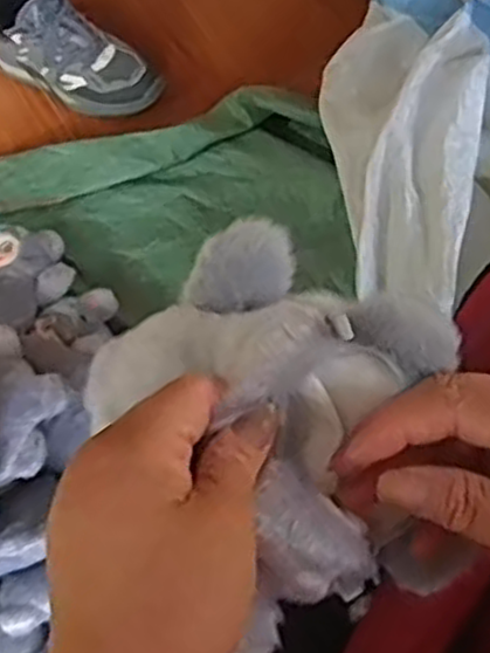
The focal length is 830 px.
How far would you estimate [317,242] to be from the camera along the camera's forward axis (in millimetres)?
986

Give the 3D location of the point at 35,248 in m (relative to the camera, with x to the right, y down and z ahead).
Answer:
(-0.232, -0.090, 0.954)

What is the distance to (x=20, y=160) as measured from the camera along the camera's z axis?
1.04 metres

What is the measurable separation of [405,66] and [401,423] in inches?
22.09

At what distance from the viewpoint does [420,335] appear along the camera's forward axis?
328 mm

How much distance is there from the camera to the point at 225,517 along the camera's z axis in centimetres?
29.2

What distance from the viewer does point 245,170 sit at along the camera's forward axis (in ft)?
3.30

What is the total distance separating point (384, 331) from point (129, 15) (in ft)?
3.16

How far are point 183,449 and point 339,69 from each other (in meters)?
0.60

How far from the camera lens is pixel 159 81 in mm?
1086

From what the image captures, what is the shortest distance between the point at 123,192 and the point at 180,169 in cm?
7.6

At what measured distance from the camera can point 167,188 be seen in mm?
1036

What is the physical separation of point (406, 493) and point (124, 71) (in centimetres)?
87.0

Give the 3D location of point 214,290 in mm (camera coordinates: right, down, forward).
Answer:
(-12, -16, 349)

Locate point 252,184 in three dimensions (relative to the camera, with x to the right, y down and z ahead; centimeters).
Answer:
(0.9, -17.4, 100.1)

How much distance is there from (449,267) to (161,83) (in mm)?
526

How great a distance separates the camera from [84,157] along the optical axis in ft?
3.40

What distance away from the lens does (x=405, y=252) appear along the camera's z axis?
76.1 centimetres
